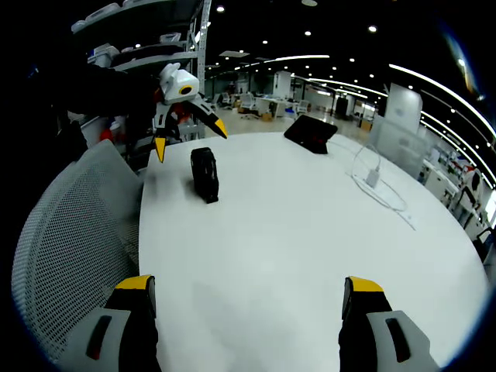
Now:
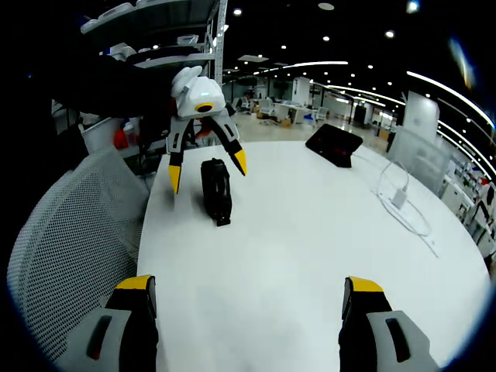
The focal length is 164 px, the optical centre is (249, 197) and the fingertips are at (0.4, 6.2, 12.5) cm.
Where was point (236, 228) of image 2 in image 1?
[224, 207]
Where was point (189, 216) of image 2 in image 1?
[180, 197]
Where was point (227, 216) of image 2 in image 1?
[215, 195]
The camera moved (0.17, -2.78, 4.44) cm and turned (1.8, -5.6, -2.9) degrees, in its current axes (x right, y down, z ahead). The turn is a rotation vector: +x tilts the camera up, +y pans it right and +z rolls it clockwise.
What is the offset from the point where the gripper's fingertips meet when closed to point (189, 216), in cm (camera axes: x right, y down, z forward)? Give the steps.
Same point in image 1: (180, 197)
Lens distortion: small
Without the rotation = (180, 197) rotated by (-1.8, 5.6, 2.9) degrees = (198, 199)
Disparity in y = 199 - 216 = -17 px
Pixels from centre = 199 - 197 = 2 px
Depth = (focal length · move down - pixels from centre · move ahead) / disparity = (164 · (-2.78) - 2 · 4.44) / (-17) = (-455.92 - 8.88) / (-17) = -464.8 / (-17) = 27.3 cm
Right of the camera ≈ -10.5 cm
Down from the camera ≈ 3.3 cm
Offset = (right, down, depth) - fingertips = (-10.5, 3.3, 27.3) - (0.4, 6.2, 12.5) = (-10.9, -2.9, 14.8) cm
Between the fingers? no
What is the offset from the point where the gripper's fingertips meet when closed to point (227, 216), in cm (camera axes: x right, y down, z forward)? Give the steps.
Same point in image 1: (215, 195)
Lens distortion: small
Without the rotation = (215, 195) rotated by (-1.8, 5.6, 2.9) degrees = (231, 199)
Disparity in y = 199 - 216 = -17 px
Pixels from centre = 199 - 197 = 2 px
Depth = (focal length · move down - pixels from centre · move ahead) / disparity = (164 · (-2.78) - 2 · 4.44) / (-17) = (-455.92 - 8.88) / (-17) = -464.8 / (-17) = 27.3 cm
Right of the camera = (x - centre x) · depth / focal length = (227 - 249) · 27.3 / 164 = -3.7 cm
Down from the camera = (y - centre y) · depth / focal length = (216 - 197) · 27.3 / 164 = 3.2 cm
Offset = (right, down, depth) - fingertips = (-3.7, 3.2, 27.3) - (0.4, 6.2, 12.5) = (-4.1, -3.0, 14.8) cm
Between the fingers? no
